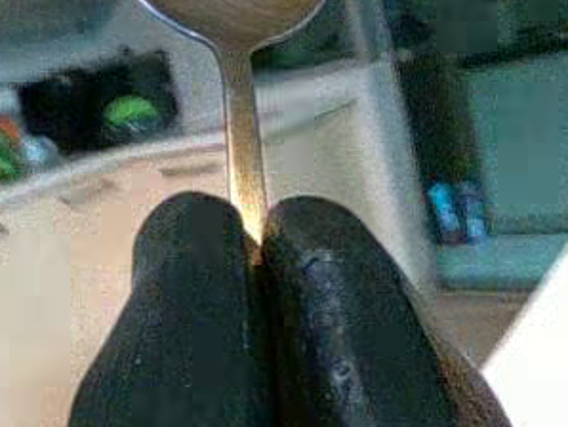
(1) With point 98,391 as zero, what's the depth of point 201,8? Report lengths in centimeters. Number only.
Solution: 6.1
(2) Point 288,281 and point 98,384: distance? Report lengths in centimeters. Number only.
Solution: 2.2
(3) How far back from the lens is point 311,237? Report lengths in centimeters. Number only.
Solution: 8.1
(4) Distance from point 140,286 to point 311,237? Report lengths in centimeters. Number only.
Solution: 1.8
(5) Work out how far point 98,391 is from point 332,325. Report lengths in centimeters. Number only.
Solution: 2.0
(6) Check whether the distance from the camera to point 140,286 is below 3 centimetres. Yes or no?
Solution: No
(7) Give me the range from the camera to point 332,325. Report lengths in centimeters. Number only.
Solution: 6.7
(8) Estimate how far from the lens point 98,384 is. Report lengths in centimeters. Number only.
Solution: 6.4
